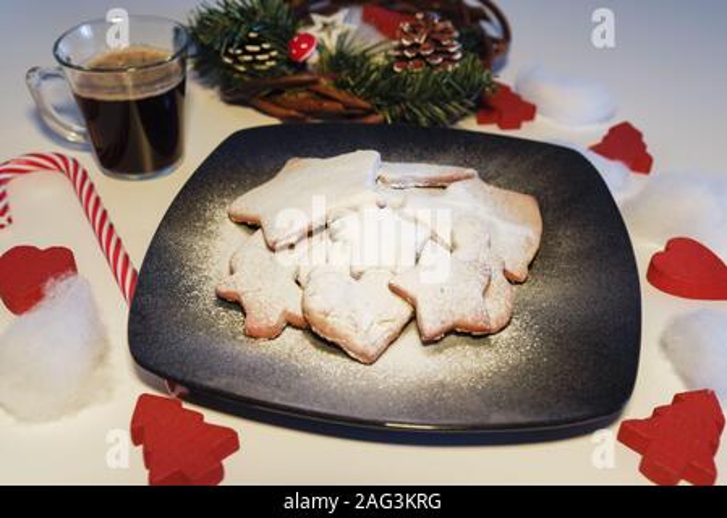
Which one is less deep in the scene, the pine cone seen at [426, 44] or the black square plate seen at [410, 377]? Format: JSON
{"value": "black square plate"}
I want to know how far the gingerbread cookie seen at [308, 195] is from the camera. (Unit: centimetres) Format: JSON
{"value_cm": 67.2}
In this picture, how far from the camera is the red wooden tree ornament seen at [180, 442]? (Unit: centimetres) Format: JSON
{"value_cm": 59.7}
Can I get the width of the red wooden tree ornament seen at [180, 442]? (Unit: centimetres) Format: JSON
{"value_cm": 5.1}
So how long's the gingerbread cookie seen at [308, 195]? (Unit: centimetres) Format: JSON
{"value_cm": 8.5}
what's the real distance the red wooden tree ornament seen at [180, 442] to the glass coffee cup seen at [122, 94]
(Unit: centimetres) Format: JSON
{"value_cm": 23.2}
